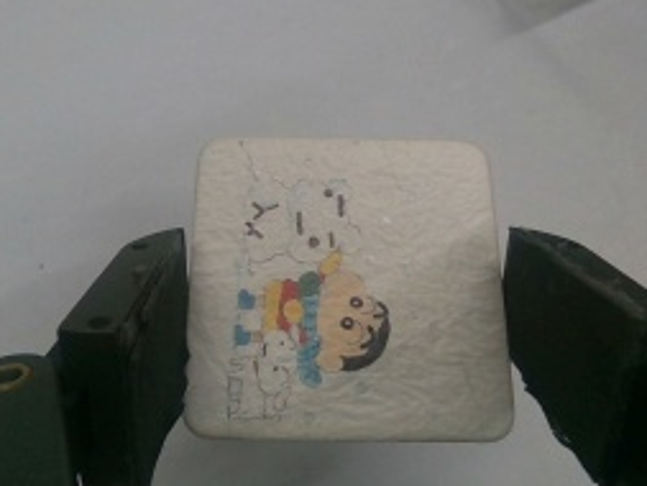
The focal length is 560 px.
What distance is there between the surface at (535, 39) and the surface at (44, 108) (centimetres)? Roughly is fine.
18 cm
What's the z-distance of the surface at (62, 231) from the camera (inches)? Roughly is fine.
6 in
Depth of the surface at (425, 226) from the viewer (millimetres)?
94 mm
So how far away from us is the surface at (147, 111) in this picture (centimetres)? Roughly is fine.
17 cm
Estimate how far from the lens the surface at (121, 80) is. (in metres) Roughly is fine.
0.18 m
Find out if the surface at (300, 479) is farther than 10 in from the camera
No
